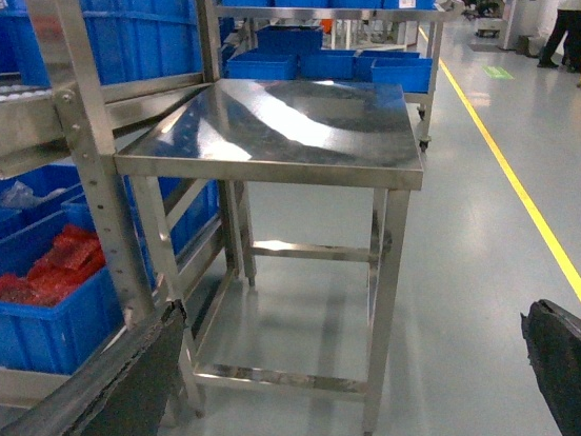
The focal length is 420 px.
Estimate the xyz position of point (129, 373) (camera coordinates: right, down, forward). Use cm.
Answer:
(-2.8, 2.7, 7.5)

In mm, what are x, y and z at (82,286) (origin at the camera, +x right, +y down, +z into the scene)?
(-423, 141, 879)

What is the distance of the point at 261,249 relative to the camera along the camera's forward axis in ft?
5.049

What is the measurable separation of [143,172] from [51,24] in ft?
0.839

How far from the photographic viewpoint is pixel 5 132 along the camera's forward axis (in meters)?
0.599

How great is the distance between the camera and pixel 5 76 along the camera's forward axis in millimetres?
1139

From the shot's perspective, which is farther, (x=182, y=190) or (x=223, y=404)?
(x=223, y=404)

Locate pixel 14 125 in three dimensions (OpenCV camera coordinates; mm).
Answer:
(-387, -130, 609)

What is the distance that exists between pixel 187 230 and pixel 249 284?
0.359m

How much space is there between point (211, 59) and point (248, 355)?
91.0 centimetres

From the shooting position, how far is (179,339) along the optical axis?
9.9 centimetres

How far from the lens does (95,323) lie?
3.025 feet

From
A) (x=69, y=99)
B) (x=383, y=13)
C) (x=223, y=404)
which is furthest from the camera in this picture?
(x=383, y=13)

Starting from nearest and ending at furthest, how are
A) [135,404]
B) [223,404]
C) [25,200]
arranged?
[135,404] < [223,404] < [25,200]

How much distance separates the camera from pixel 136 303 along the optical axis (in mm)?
896

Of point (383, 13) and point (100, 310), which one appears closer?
point (100, 310)

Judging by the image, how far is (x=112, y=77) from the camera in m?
1.020

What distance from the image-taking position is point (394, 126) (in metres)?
0.881

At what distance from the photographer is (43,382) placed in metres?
0.865

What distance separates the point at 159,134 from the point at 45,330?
17.21 inches

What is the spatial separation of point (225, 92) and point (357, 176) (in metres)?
0.598

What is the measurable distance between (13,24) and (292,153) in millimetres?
780

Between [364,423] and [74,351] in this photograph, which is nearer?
[74,351]
